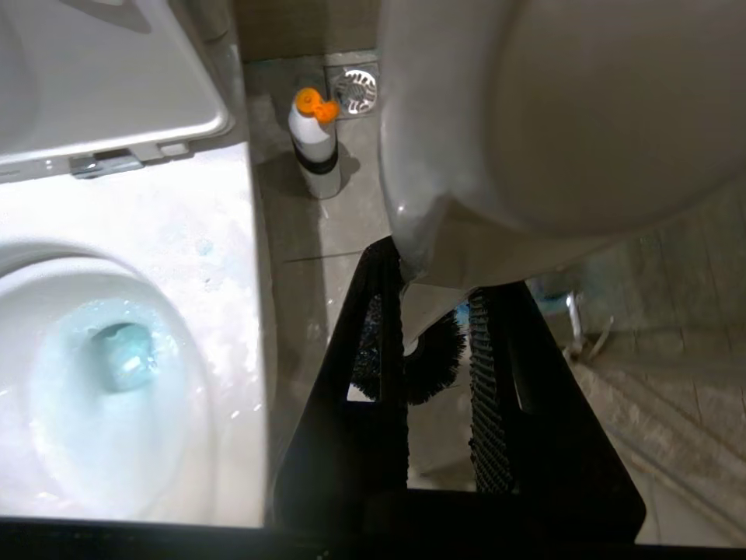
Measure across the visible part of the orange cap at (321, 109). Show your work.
Physical size ≈ 5.4 cm
Edges: (297, 95), (336, 117)
Size in pixels = √((336 - 297)² + (117 - 95)²) = 45 px
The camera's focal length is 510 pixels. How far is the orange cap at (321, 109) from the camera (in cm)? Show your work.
Distance from the camera = focal length × physical size / size in pixels = 510 × 5.4 / 45 = 61.2 cm
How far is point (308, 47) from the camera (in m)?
0.879
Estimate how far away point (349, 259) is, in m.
0.863
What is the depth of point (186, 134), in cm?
39.9
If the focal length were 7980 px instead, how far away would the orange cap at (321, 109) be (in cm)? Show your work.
Distance from the camera = focal length × physical size / size in pixels = 7980 × 5.4 / 45 = 957.6 cm
